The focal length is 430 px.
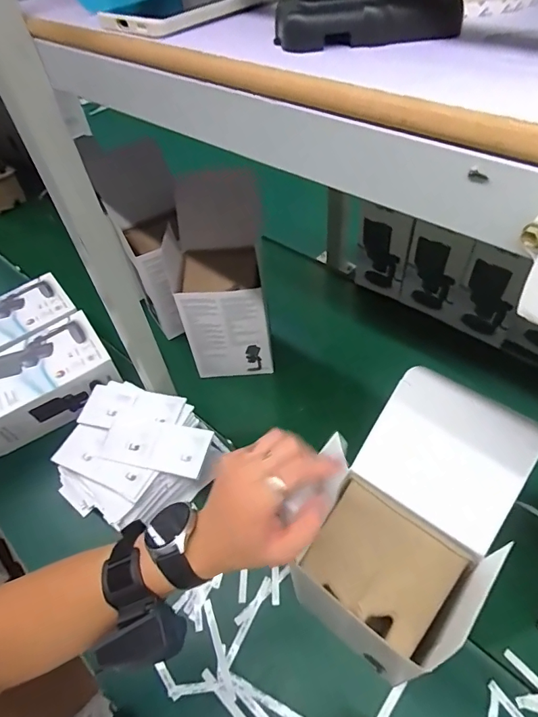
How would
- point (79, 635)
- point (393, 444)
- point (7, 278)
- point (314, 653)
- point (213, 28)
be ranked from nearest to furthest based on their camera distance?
point (213, 28) < point (79, 635) < point (393, 444) < point (314, 653) < point (7, 278)

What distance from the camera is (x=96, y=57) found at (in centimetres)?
33.1

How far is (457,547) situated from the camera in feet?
1.387

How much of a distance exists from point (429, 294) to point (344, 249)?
0.225 meters

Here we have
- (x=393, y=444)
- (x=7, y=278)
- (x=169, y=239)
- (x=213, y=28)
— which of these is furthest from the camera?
(x=7, y=278)

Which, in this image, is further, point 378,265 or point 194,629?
point 378,265

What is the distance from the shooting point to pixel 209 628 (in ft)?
1.950

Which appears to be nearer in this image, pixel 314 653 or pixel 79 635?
pixel 79 635

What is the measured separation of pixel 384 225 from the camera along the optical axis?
840 millimetres

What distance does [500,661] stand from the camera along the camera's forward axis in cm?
54.4

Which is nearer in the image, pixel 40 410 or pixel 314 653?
pixel 314 653

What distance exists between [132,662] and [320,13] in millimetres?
456

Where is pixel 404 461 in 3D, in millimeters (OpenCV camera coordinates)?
(144, 109, 457)

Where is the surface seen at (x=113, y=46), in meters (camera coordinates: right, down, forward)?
(-0.113, -0.228, 0.304)

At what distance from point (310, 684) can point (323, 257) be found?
0.848 meters

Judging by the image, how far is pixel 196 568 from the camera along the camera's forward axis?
353 millimetres

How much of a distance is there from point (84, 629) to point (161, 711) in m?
0.274

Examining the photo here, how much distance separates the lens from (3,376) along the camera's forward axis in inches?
30.10

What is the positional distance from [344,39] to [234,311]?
1.686ft

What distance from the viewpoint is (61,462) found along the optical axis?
0.696 meters

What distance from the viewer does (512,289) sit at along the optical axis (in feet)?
2.487

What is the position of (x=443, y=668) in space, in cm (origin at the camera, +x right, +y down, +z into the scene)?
(21.5, 38.0, 53.9)

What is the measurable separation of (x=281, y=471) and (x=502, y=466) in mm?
231
